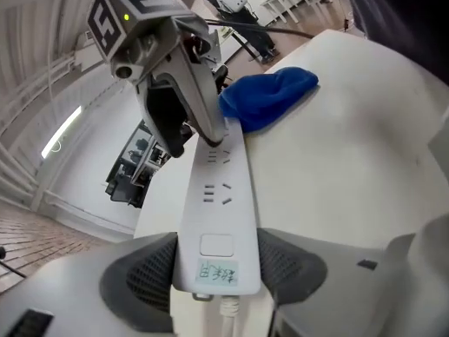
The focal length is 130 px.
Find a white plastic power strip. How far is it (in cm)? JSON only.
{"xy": [216, 259], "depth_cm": 7.6}
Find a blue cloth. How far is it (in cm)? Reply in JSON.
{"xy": [257, 100], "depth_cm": 16.6}
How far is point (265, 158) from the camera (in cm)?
14.5
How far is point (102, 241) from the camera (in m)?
1.863
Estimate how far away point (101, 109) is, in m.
3.074
